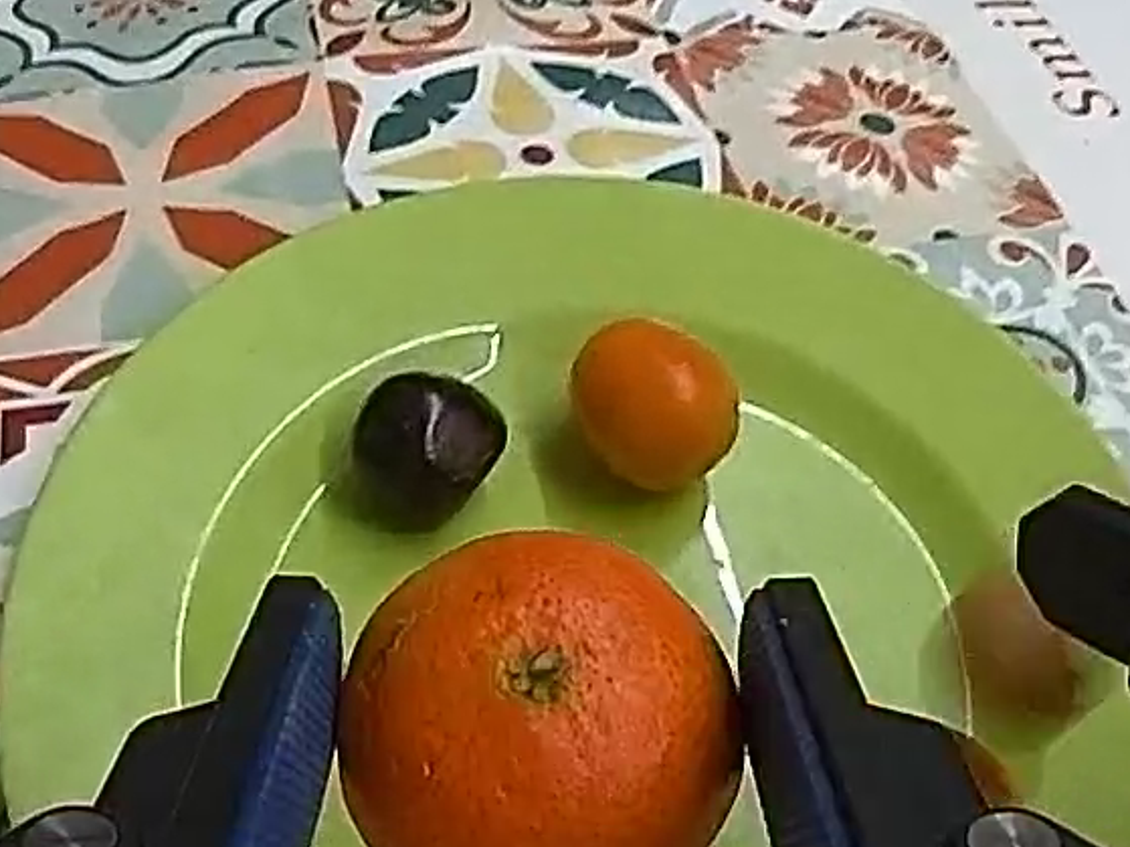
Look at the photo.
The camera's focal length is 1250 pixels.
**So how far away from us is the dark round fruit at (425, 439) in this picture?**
Approximately 22.4 cm.

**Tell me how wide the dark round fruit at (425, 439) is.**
Approximately 2.6 cm.

